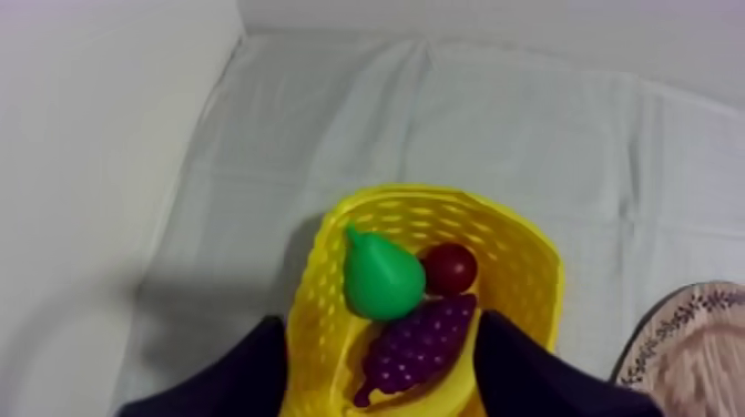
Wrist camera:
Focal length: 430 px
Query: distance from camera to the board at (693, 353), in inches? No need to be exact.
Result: 13 inches
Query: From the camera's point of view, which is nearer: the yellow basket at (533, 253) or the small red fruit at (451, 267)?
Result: The yellow basket
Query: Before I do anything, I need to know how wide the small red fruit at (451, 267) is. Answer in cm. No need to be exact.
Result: 5 centimeters
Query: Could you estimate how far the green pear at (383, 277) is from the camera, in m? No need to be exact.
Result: 0.34 meters
